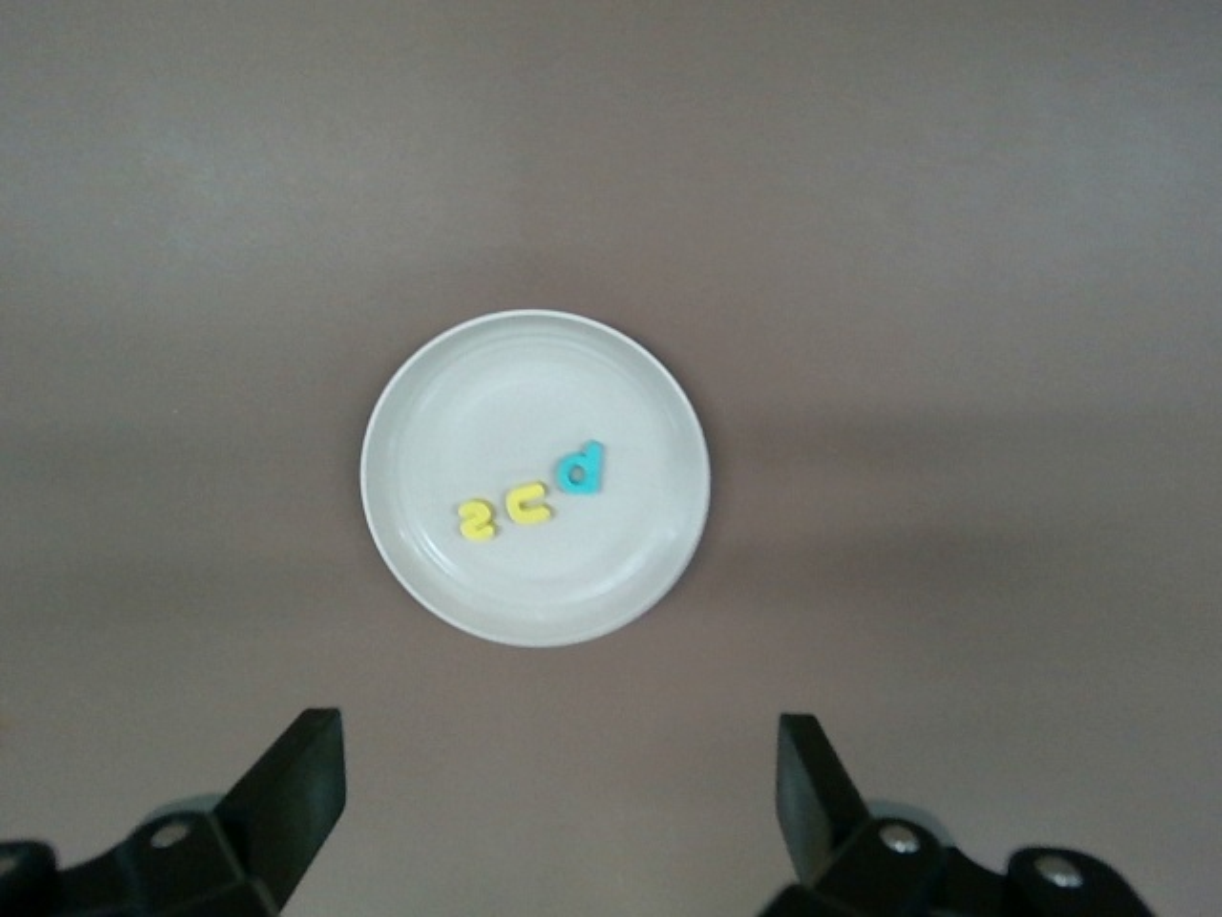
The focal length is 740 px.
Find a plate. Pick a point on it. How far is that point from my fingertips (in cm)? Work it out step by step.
Where the fingertips would meet: pixel (567, 730), depth ≈ 16.4 cm
Plate: pixel (537, 453), depth ≈ 43.8 cm
Ahead = object depth - fingertip depth = 43.8 - 16.4 = 27.4 cm
Right of the fingertips ≈ -3.6 cm
Down from the fingertips ≈ -6.4 cm
Straight-line distance = √(ahead² + right² + down²) = √(27.4² + (-3.6)² + (-6.4)²) = 28.4 cm
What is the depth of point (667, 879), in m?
0.516
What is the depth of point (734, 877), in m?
0.516
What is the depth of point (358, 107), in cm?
39.8
